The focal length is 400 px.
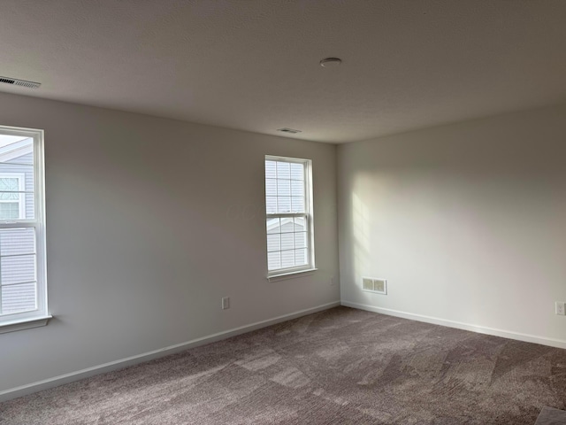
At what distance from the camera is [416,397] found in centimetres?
287

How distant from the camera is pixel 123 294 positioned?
3.60 m

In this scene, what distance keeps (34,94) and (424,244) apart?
416cm

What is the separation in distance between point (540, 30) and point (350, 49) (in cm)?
99

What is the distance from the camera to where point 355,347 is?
12.9 ft

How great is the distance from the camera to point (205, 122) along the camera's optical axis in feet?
13.5

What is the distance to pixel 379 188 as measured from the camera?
5188 millimetres

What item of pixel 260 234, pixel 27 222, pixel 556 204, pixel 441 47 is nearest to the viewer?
pixel 441 47

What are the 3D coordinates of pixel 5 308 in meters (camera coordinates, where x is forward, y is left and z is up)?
(3.04, 2.09, -0.72)

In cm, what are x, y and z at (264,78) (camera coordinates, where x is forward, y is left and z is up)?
(281, 13, 93)

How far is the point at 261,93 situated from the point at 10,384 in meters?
2.88

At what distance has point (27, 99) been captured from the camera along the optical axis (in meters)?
3.09

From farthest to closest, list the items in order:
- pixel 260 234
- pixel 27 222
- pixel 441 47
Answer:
pixel 260 234, pixel 27 222, pixel 441 47

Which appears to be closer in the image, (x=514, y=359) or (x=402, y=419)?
(x=402, y=419)

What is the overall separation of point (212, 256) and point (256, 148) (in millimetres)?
1367

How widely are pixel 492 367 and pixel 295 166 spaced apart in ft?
10.2

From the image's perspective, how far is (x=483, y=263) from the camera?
14.0 feet

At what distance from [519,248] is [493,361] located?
1206mm

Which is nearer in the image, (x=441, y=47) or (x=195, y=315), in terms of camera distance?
(x=441, y=47)

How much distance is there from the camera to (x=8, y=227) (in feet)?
10.0

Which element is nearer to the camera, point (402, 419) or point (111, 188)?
point (402, 419)

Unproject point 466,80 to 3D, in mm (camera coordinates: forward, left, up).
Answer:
(2928, -1334, 961)

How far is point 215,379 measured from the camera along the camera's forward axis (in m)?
3.26
